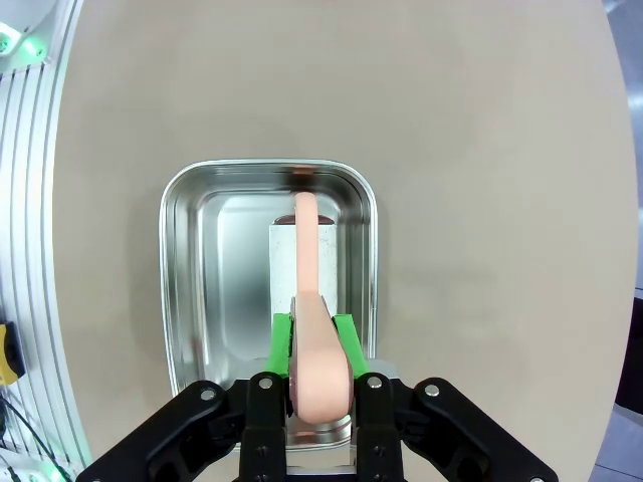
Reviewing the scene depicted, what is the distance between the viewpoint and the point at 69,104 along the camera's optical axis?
0.23 m

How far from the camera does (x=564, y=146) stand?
0.29 metres

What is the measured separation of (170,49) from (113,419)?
1.020 ft

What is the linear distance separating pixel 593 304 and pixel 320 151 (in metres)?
0.32

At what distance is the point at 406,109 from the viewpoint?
268 millimetres

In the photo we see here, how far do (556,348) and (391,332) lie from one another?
0.18 m

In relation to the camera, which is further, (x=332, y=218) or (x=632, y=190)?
(x=632, y=190)

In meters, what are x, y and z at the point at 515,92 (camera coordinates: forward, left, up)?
(0.279, -0.177, 0.142)

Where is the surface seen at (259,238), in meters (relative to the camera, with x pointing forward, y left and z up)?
(0.259, 0.045, 0.007)

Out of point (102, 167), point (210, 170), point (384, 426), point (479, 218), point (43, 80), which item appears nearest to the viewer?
point (384, 426)

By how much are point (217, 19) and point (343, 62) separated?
0.11 meters

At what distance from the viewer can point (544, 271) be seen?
0.958ft

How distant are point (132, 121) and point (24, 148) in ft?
0.92

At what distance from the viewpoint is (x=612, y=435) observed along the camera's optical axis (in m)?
1.28

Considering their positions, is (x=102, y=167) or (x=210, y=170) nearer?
(x=210, y=170)

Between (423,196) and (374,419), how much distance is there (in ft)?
0.70

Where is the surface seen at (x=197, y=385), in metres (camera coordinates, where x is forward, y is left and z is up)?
(0.101, 0.038, -0.041)

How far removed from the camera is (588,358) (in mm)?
308

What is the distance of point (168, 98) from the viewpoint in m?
0.24

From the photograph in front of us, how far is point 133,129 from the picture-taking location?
243mm

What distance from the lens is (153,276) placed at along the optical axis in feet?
0.83

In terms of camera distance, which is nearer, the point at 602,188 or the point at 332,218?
the point at 332,218

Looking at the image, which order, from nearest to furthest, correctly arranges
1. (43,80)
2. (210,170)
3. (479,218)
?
(210,170), (479,218), (43,80)
